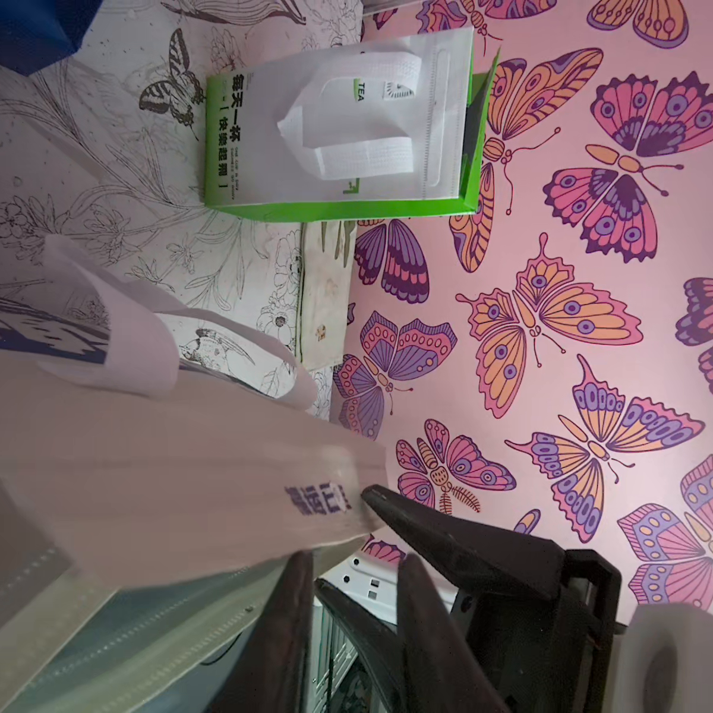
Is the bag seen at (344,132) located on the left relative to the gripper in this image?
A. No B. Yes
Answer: B
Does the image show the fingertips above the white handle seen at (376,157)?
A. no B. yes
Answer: A
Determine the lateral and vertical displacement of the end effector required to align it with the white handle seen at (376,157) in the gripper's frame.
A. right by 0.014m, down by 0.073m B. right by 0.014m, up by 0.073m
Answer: B
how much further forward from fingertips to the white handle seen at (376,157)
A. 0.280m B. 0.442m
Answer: A
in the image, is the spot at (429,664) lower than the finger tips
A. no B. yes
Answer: B
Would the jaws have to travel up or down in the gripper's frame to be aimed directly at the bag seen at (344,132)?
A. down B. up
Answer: B
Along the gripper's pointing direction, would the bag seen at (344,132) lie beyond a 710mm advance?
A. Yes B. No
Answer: B
